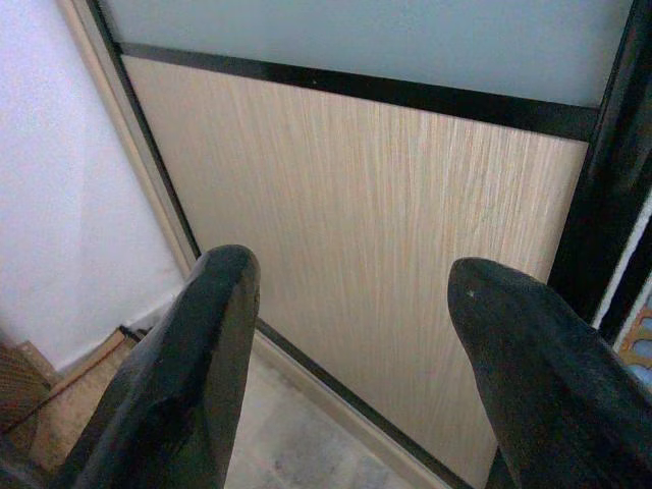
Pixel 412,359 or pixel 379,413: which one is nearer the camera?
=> pixel 412,359
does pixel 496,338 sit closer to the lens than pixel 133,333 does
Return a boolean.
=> True
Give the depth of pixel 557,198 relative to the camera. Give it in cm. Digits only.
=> 29.0
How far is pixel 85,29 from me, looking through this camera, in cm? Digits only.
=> 73.8
